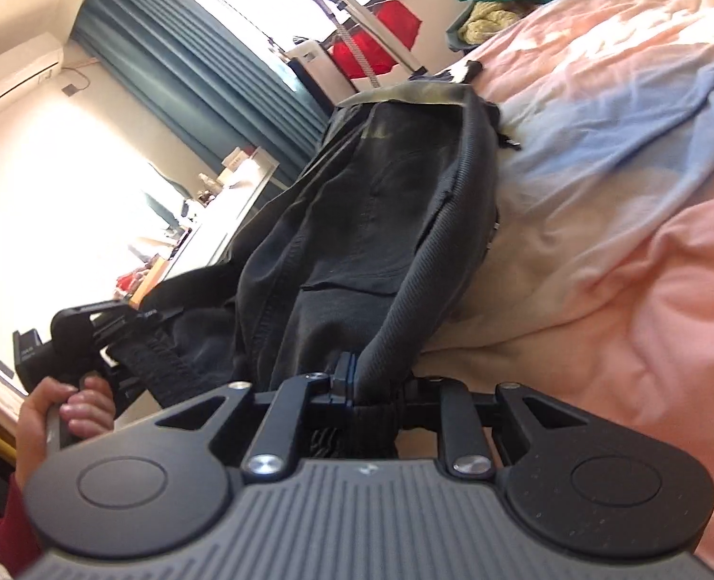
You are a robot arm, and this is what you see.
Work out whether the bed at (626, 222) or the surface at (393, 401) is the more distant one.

The bed at (626, 222).

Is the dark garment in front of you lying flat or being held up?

It is being held up, bunched and draping.

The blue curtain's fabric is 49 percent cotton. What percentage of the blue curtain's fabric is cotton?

The blue curtain's fabric is 49 percent cotton.

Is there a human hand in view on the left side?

Yes, a hand is visible at the left edge.

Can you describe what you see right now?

A dark garment with a ribbed edge is held up between grippers beside a bed with pink, blue and beige bedding, with a hand at the left and a white desk and blue curtains in a tilted room behind.

